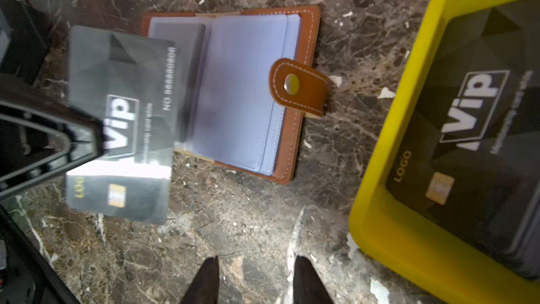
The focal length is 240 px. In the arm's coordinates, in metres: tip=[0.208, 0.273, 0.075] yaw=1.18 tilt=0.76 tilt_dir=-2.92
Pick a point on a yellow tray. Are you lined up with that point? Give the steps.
Yellow tray: at (397, 206)
Where the gripper would land if lowered straight down: (300, 231)
Error right in the image ≈ 0.053 m
Error up in the image ≈ 0.019 m
Image right, in the arm's axes = (cos(yaw), sin(yaw)) = (cos(1.18), sin(1.18)) = (0.381, 0.925)
Image up, in the arm's axes = (-sin(yaw), cos(yaw)) = (-0.925, 0.381)
Move = error right × image right + error up × image up = 0.053 × (0.381, 0.925) + 0.019 × (-0.925, 0.381) = (0.003, 0.056) m
New position = tip + move = (0.208, 0.273) + (0.003, 0.056) = (0.211, 0.329) m
Length of the move = √(0.003² + 0.056²) = 0.056 m
Lined up (within 0.02 m)? 0.056 ≥ 0.02, so no
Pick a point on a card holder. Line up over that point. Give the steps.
Card holder: at (239, 86)
Where the gripper would land if lowered straight down: (300, 231)
Error right in the image ≈ -0.036 m
Error up in the image ≈ 0.087 m
Image right, in the arm's axes = (cos(yaw), sin(yaw)) = (cos(1.18), sin(1.18)) = (0.381, 0.925)
Image up, in the arm's axes = (-sin(yaw), cos(yaw)) = (-0.925, 0.381)
Move = error right × image right + error up × image up = -0.036 × (0.381, 0.925) + 0.087 × (-0.925, 0.381) = (-0.094, 0.000) m
New position = tip + move = (0.208, 0.273) + (-0.094, 0.000) = (0.114, 0.273) m
Length of the move = √((-0.094)² + 0.000²) = 0.094 m
Lined up before moving (within 0.02 m)? 0.094 ≥ 0.02, so no
